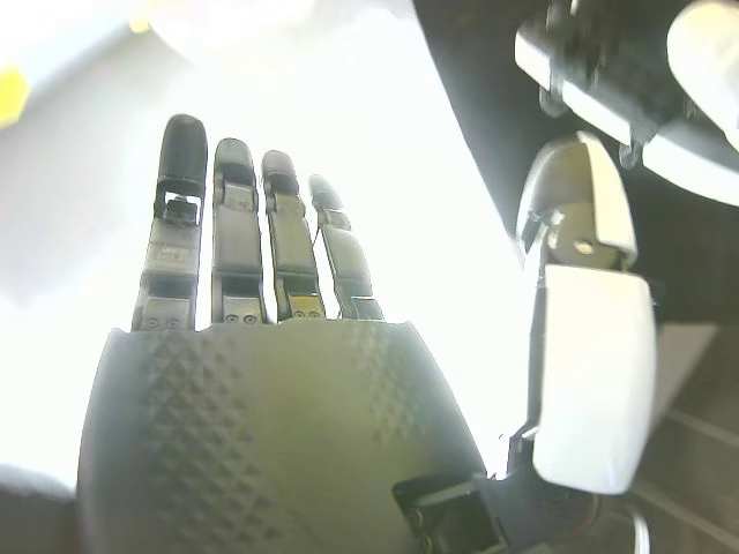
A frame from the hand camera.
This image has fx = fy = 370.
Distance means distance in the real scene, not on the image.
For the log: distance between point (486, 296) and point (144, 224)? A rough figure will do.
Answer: 372 millimetres
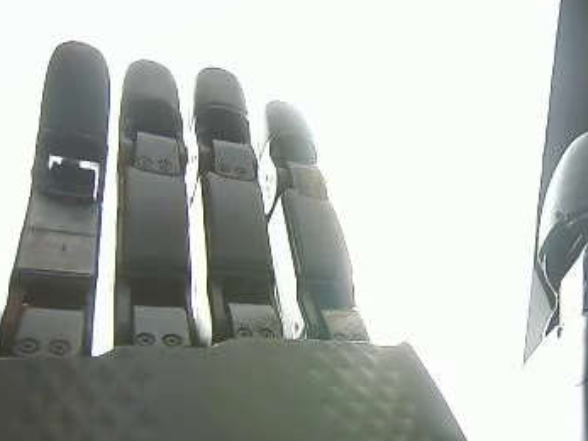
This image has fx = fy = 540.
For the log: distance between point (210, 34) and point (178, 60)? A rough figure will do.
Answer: 29 millimetres
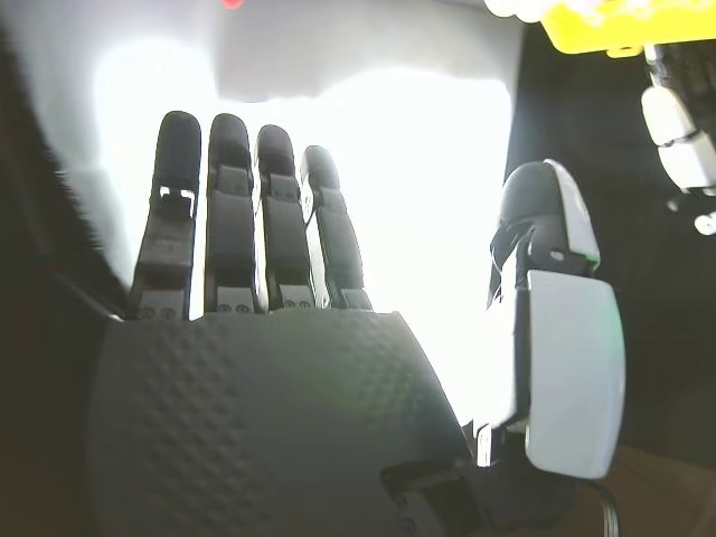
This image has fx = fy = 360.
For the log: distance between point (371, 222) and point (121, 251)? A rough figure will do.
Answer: 289 millimetres
